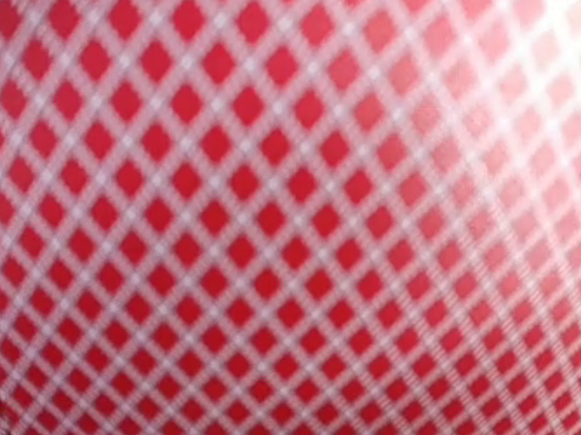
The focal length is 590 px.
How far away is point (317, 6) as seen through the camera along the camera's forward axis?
1.44 inches

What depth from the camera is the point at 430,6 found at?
0.119 feet

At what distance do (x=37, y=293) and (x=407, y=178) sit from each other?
1.23 inches

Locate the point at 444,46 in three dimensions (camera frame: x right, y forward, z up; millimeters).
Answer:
(10, 38, 12)

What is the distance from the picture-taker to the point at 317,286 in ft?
0.149

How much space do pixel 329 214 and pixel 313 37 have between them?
0.51 inches

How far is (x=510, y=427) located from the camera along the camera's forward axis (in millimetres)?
53

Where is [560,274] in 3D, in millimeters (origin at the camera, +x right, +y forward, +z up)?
(23, 46, -5)

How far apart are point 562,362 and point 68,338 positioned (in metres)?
0.044

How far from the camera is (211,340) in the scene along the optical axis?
1.87 inches

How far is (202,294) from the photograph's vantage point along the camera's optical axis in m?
0.046

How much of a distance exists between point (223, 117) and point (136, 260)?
0.044ft

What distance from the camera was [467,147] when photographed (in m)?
0.041

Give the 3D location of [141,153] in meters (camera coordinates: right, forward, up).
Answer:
(-0.011, 0.041, 0.004)

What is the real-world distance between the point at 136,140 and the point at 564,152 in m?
0.032

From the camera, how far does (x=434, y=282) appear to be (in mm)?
46

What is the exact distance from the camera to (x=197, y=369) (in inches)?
1.91
